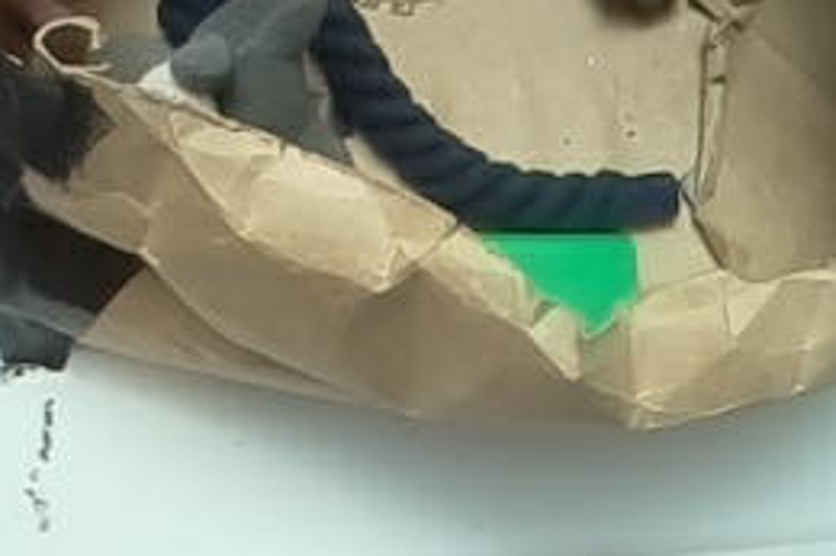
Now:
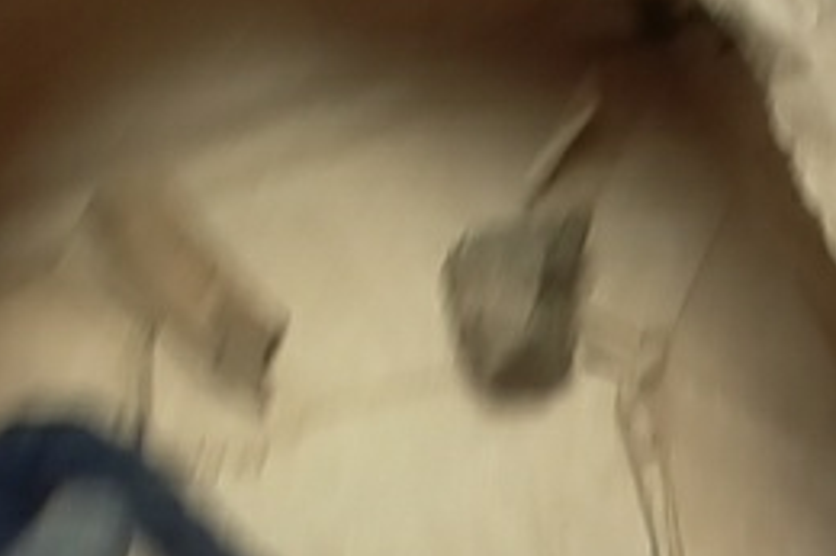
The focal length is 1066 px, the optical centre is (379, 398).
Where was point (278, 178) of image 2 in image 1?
out of view
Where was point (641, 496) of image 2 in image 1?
[700, 117]
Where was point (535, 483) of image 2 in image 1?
[620, 86]
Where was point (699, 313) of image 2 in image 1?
out of view
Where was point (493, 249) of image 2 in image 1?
out of view
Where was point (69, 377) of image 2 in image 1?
out of view
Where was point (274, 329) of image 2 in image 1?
out of view
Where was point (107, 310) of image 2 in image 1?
out of view
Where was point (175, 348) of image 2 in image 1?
out of view
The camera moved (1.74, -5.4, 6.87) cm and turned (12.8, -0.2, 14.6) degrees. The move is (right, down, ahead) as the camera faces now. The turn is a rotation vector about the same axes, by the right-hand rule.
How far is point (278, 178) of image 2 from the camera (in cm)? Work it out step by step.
In image 1: out of view, so can't triangulate
Depth ≈ 26.5 cm
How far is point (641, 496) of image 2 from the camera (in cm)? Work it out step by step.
In image 1: (700, 117)
Lens distortion: small
With the camera's turn undone = (700, 117) rotated by (-12.8, 0.2, -14.6) degrees = (643, 290)
Disparity in y = 290 - 496 = -206 px
Pixels from centre = 290 - 398 = -108 px
Depth = (focal length · move down - pixels from centre · move ahead) / disparity = (1066 · (-5.4) - (-108) · 6.87) / (-206) = (-5756.4 - (-741.96)) / (-206) = -5014.44 / (-206) = 24.3 cm
